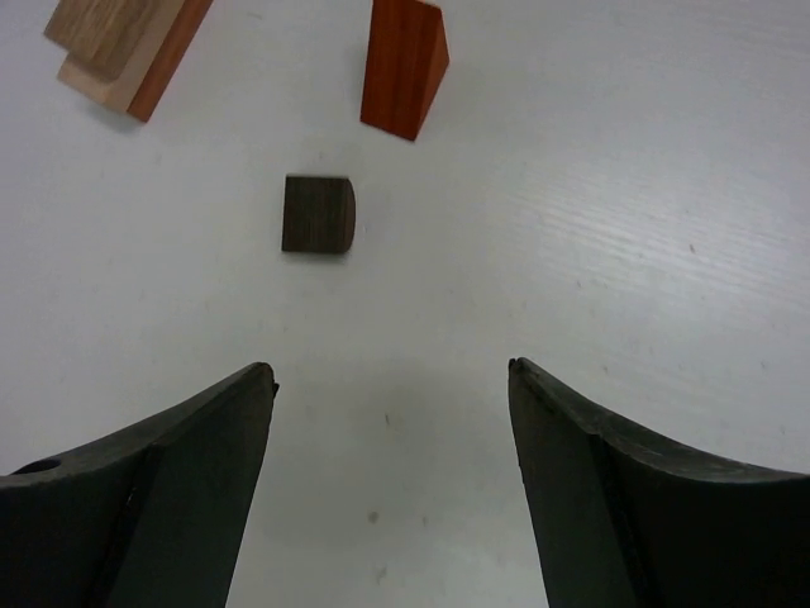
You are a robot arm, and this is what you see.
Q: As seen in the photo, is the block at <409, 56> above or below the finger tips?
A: above
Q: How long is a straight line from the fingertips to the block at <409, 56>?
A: 13.9 centimeters
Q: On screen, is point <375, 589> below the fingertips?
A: yes
